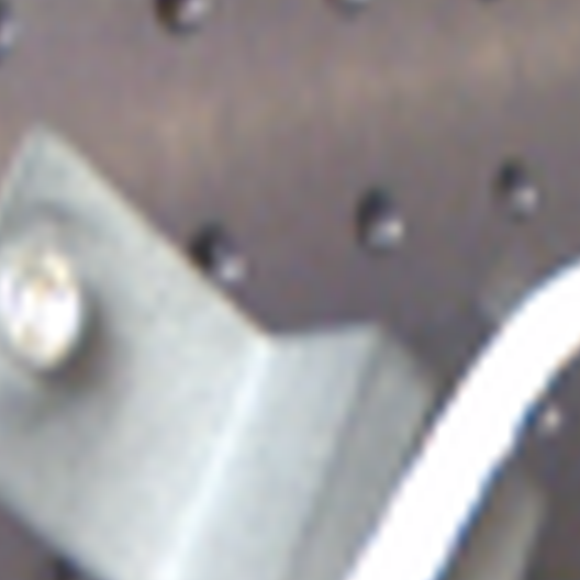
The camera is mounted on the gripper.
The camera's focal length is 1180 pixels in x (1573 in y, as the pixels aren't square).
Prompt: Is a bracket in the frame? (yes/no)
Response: Yes.

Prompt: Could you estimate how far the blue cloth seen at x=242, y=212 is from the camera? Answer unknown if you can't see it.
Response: unknown

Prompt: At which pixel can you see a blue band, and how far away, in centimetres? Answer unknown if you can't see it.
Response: unknown

